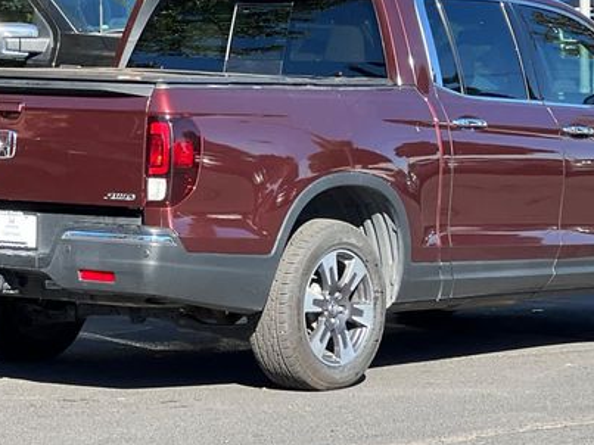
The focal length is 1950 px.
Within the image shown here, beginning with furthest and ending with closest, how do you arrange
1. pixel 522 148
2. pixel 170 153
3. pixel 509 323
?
pixel 509 323
pixel 522 148
pixel 170 153

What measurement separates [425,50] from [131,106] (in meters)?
1.73

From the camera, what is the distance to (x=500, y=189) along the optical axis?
29.8ft

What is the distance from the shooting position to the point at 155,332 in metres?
10.4

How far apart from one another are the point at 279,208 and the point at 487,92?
158 cm

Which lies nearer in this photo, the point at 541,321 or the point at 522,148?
the point at 522,148

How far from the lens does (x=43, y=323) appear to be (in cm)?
925

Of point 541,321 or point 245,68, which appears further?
point 541,321

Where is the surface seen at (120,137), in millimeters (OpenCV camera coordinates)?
(-704, -337, 7775)

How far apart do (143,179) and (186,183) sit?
0.17 m

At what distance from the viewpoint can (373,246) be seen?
8671 mm

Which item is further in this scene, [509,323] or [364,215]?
[509,323]

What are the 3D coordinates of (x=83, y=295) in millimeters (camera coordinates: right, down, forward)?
(-880, 300, 8049)

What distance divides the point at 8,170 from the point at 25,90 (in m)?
0.34

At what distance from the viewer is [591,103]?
973 cm

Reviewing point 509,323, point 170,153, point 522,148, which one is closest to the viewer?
point 170,153

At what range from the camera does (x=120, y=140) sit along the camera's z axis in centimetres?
778

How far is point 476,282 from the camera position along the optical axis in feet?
29.7

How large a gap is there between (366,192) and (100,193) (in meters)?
1.29

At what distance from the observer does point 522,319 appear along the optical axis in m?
11.1

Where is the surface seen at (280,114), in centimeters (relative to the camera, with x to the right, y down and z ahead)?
(-7, -45, 807)

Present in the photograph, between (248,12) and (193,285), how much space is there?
76.5 inches

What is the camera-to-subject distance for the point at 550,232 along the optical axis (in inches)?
368
